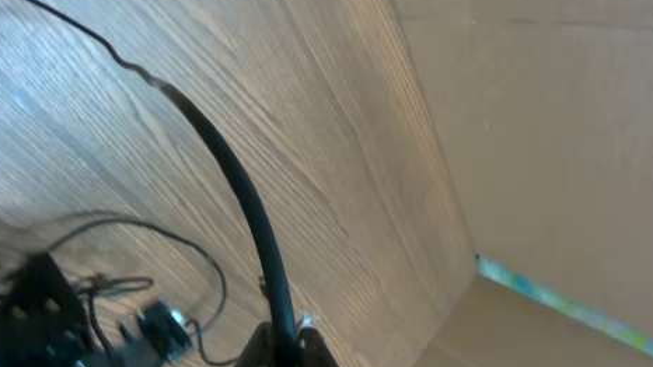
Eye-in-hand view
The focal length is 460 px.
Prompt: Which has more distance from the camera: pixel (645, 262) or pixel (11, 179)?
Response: pixel (645, 262)

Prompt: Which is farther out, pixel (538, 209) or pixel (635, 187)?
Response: pixel (538, 209)

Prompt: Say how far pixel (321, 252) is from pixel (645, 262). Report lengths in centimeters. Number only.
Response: 52.1

